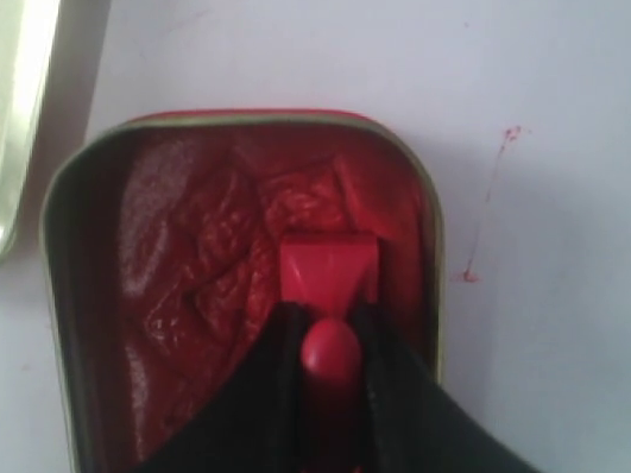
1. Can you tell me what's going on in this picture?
A dark gripper with a red tip reaches over an open container holding a small red block, on a whitish surface with a few reddish marks.
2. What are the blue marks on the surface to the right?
The marks are red, not blue.
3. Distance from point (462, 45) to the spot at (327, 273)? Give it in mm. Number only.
54
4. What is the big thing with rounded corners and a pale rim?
It is an open container with a red, wrinkled-looking interior.
